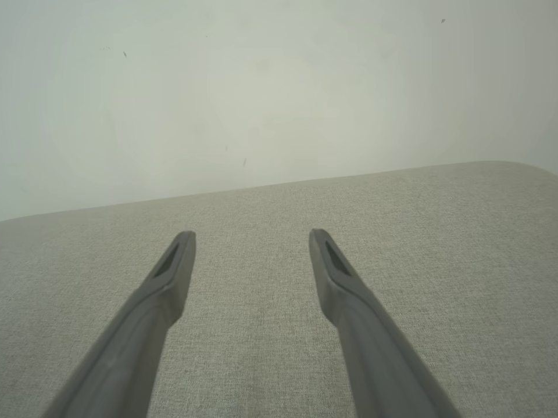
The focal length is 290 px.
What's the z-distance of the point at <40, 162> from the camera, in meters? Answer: 0.655
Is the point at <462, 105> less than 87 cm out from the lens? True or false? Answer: true
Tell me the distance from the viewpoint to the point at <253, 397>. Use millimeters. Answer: 171
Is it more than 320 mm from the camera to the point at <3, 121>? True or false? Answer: true
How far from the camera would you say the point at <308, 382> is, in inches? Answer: 6.9
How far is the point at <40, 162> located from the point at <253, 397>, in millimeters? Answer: 778
